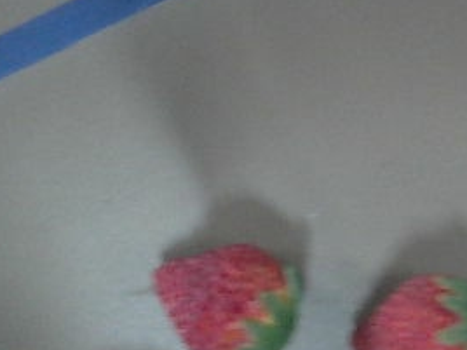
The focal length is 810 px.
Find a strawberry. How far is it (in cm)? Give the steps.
Position in the image: (230, 298)
Edges: (174, 323), (300, 290)
Size in pixels = √((300 - 174)² + (323 - 290)²) = 130 px
Actual size ≈ 3.3 cm
Distance = focal length · actual size / size in pixels = 810 · 3.3 / 130 = 20.6 cm
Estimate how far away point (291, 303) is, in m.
0.202
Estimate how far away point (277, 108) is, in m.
0.207
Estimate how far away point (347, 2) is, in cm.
20.0
